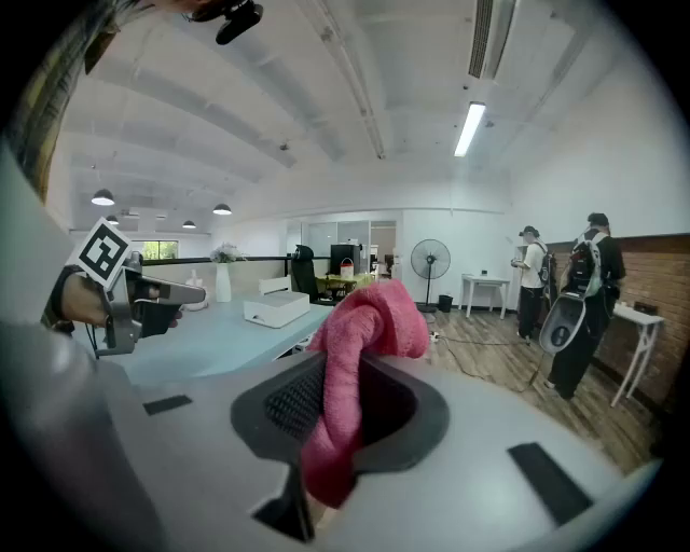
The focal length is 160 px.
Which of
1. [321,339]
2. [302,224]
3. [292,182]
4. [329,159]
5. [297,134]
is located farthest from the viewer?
[302,224]

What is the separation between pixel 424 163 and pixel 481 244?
2.15 meters

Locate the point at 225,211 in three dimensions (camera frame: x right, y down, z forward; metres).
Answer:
(-3.447, -1.702, 3.861)

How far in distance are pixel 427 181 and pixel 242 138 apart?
4.13 m

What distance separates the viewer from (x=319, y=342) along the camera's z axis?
0.345 ft

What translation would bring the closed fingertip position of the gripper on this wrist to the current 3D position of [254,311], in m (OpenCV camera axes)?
(-0.368, 0.111, 0.498)

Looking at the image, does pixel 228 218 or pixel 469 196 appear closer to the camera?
pixel 469 196

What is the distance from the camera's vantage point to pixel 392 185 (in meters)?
3.35

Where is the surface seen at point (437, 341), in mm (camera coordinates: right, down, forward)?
(1195, 922, 1870)

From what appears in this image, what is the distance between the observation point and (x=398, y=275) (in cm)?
373.8

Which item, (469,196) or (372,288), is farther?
(469,196)

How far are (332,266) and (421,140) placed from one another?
121.16 inches

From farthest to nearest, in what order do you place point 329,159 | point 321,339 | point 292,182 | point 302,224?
point 302,224
point 292,182
point 329,159
point 321,339

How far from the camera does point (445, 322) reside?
95.86 inches

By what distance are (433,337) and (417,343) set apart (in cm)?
228.2

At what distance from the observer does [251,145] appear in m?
2.79

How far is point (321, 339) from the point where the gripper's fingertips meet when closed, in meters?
0.01

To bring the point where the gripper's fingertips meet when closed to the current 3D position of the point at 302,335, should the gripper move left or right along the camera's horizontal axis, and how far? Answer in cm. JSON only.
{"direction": "left", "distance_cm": 16.6}

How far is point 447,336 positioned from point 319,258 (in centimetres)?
216.0

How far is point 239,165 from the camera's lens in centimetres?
347.3

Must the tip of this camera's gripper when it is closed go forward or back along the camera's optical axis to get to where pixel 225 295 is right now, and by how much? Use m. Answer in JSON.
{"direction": "forward", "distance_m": 0.746}

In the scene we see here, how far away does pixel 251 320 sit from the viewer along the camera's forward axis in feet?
2.01

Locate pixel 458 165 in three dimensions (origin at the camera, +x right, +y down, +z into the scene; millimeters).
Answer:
(2456, -2313, 2741)

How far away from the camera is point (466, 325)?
2.26m

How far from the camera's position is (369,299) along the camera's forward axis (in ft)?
0.34

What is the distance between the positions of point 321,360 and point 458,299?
12.549 feet

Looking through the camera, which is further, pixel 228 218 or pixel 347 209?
pixel 228 218
